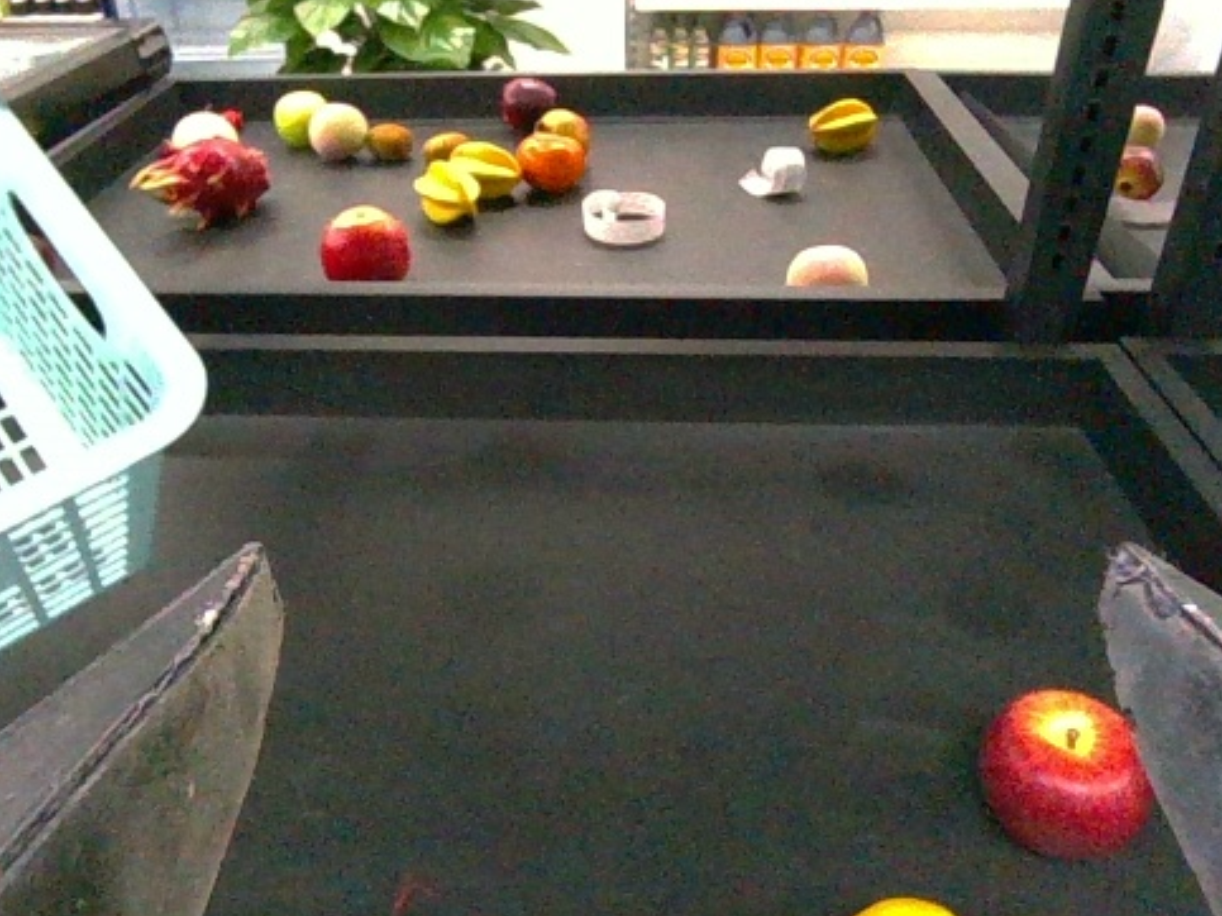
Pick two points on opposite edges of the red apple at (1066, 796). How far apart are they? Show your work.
Physical span: about 8.1 cm
Opposite edges: (1066, 689), (1066, 859)
Apparent span = 859 - 689 = 170 px
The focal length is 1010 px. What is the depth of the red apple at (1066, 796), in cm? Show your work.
Distance = focal length * physical span / apparent span = 1010 * 8.1 / 170 = 48.1 cm
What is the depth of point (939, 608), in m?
0.666
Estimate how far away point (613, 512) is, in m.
0.757
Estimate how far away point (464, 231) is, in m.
1.196
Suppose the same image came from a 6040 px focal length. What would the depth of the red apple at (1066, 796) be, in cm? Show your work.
Distance = focal length * physical span / apparent span = 6040 * 8.1 / 170 = 287.8 cm
